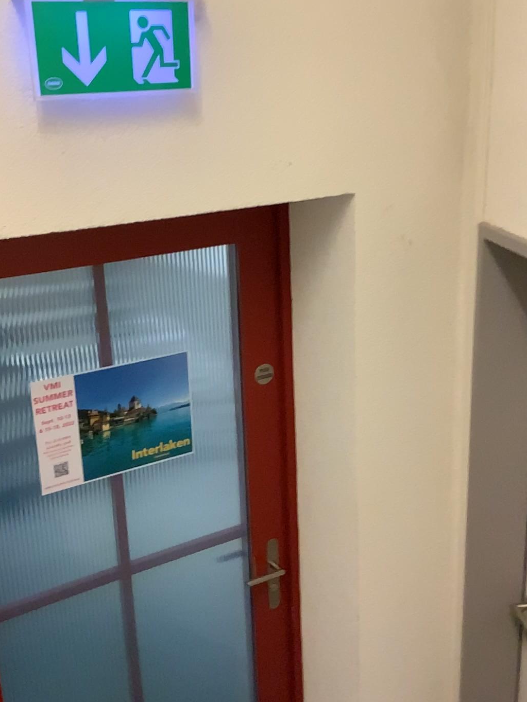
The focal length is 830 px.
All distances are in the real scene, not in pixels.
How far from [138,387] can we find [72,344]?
0.64 feet

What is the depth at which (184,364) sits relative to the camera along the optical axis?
2.29m

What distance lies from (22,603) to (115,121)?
1.25 m

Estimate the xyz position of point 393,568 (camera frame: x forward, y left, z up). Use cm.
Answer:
(225, -35, -59)

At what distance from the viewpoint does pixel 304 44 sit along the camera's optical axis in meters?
1.71

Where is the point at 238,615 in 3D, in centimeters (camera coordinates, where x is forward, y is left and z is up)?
(250, 7, -79)

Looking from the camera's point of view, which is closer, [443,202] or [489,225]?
[489,225]

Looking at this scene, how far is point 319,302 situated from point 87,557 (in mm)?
901

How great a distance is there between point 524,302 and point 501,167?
34 cm

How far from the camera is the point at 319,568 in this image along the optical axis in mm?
2394

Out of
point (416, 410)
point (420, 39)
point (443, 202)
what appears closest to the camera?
point (420, 39)

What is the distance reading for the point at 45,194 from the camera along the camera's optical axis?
1.50 meters

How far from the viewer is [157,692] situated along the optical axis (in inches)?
96.8

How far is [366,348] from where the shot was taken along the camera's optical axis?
2.01 metres

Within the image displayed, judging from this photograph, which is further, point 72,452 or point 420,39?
point 72,452

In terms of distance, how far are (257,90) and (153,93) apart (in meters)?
0.24

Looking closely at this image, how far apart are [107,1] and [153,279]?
5.77ft

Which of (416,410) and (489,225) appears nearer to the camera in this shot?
(489,225)

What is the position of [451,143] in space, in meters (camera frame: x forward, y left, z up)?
(1.97, -0.45, 0.50)

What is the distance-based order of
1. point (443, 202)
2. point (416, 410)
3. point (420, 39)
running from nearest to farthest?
1. point (420, 39)
2. point (443, 202)
3. point (416, 410)

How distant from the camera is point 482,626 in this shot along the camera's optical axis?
233cm

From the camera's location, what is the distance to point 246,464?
2366mm

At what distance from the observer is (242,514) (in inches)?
95.0
